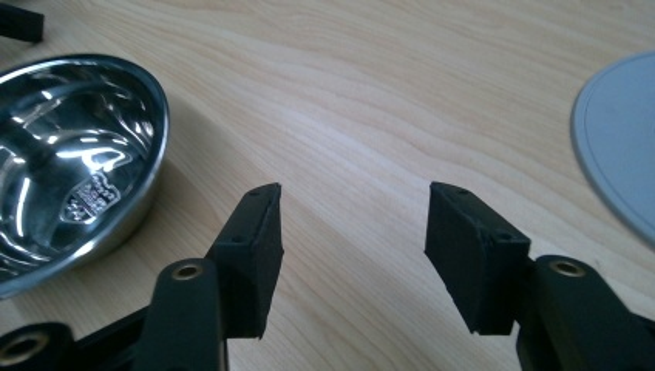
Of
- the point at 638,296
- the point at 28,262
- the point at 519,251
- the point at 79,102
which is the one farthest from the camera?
the point at 79,102

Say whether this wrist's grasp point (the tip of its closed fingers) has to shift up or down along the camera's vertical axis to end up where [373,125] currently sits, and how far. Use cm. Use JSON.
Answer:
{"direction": "up", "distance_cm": 4.5}

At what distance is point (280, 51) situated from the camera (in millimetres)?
242

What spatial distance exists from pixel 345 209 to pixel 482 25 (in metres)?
0.177

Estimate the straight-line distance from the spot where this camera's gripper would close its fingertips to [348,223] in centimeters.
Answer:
6.5

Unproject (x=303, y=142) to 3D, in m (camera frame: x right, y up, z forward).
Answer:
(-0.014, 0.026, 0.202)

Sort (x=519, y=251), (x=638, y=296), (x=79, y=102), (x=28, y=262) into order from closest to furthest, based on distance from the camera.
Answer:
(x=519, y=251)
(x=638, y=296)
(x=28, y=262)
(x=79, y=102)

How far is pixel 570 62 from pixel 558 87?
2.6 centimetres

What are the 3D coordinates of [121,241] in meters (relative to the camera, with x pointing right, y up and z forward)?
(-0.107, -0.029, 0.175)

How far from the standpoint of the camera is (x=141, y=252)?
17.6 cm

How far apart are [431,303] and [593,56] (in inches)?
7.95

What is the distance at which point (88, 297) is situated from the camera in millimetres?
166

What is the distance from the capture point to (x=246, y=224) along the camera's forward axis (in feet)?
0.262

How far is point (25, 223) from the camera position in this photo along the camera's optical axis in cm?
18.6

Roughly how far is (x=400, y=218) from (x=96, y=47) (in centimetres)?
26.7

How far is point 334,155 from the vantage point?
0.646 feet

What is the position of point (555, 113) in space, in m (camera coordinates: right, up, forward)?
(0.138, 0.044, 0.201)

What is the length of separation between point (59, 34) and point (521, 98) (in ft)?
1.155

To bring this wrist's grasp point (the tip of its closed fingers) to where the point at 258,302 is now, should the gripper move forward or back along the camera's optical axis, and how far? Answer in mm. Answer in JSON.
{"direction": "back", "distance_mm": 38}

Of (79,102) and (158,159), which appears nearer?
(158,159)

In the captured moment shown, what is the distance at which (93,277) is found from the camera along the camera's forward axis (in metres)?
0.171

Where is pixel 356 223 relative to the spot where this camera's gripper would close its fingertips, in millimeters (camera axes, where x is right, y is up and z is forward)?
(7, -11, 63)

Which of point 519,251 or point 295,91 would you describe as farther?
point 295,91

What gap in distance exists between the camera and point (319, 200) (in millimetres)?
184

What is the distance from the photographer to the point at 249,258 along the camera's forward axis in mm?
72

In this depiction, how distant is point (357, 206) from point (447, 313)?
6.7 cm

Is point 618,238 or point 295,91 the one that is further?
point 295,91
